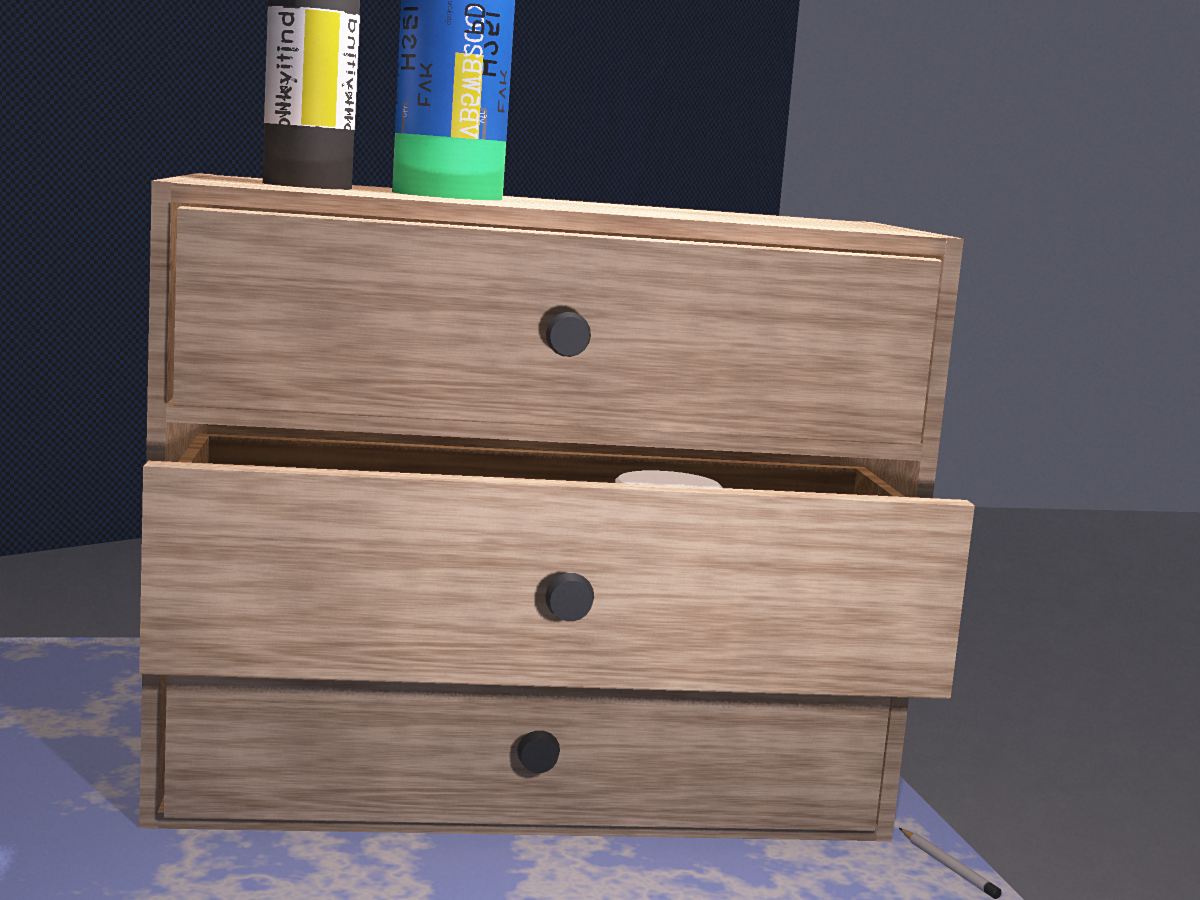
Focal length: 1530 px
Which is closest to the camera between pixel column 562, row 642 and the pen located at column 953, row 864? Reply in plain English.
pixel column 562, row 642
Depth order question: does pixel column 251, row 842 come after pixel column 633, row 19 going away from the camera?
No
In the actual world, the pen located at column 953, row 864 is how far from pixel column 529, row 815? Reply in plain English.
Around 287 mm.
